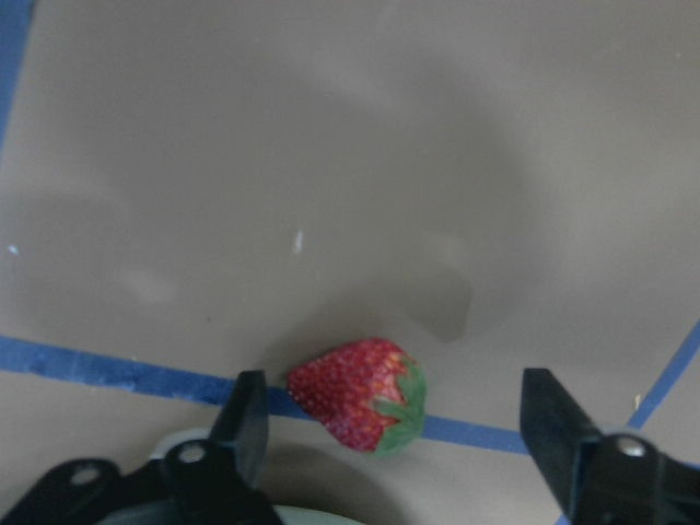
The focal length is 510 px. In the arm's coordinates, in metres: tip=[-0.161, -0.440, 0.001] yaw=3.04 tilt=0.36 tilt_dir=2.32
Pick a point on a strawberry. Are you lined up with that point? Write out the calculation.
Strawberry: pixel (363, 388)
Going straight down, the gripper lands at: (395, 384)
Offset right in the image: about -0.016 m
Offset up in the image: about 0.019 m
Image right, in the arm's axes = (cos(yaw), sin(yaw)) = (cos(3.04), sin(3.04)) = (-0.995, 0.101)
Image up, in the arm's axes = (-sin(yaw), cos(yaw)) = (-0.101, -0.995)
Move = offset right * image right + offset up * image up = -0.016 * (-0.995, 0.101) + 0.019 * (-0.101, -0.995) = (0.014, -0.021) m
Target = tip + move = (-0.161, -0.440) + (0.014, -0.021) = (-0.147, -0.461) m
Distance to move = sqrt(0.014^2 + (-0.021)^2) = 0.025 m
Lined up (within 0.02 m)? 0.025 >= 0.02, so no
